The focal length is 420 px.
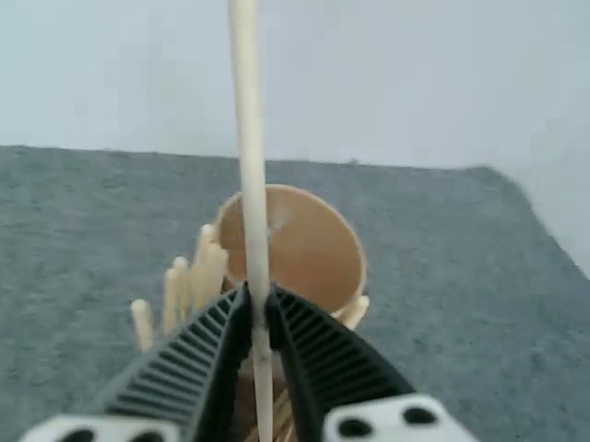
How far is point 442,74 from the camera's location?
0.441 meters

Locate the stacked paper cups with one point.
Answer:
(295, 250)

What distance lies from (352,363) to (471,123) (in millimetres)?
487

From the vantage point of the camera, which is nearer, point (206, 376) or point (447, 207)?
point (206, 376)

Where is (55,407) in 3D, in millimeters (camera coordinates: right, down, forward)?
(-136, 114, 249)

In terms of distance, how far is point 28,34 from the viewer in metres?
0.338

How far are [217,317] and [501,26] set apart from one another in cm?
42.4

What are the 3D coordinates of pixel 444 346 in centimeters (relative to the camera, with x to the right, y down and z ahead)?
(14.1, 11.5, 37.0)

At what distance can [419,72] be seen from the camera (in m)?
0.437

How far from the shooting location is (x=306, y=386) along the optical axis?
0.088 m

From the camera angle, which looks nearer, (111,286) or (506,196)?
(111,286)

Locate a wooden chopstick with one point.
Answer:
[244, 138]

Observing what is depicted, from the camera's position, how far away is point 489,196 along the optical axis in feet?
1.689

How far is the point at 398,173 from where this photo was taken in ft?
1.547

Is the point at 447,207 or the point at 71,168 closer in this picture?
the point at 71,168

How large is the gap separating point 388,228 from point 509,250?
0.532ft

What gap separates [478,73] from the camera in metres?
0.448

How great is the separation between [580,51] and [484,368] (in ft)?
1.123

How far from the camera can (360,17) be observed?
1.247ft
